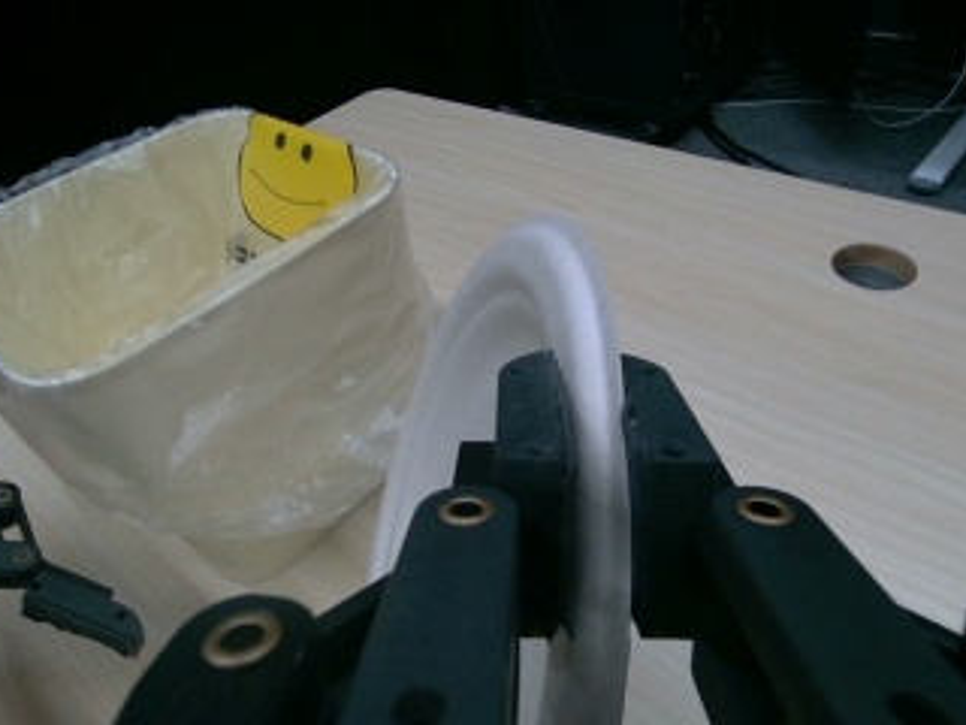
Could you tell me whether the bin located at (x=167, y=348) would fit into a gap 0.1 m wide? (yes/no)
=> no
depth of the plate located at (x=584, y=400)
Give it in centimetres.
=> 8.6 cm
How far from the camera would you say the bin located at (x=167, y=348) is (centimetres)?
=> 20.8 cm
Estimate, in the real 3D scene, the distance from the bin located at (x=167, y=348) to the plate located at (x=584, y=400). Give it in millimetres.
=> 172 mm
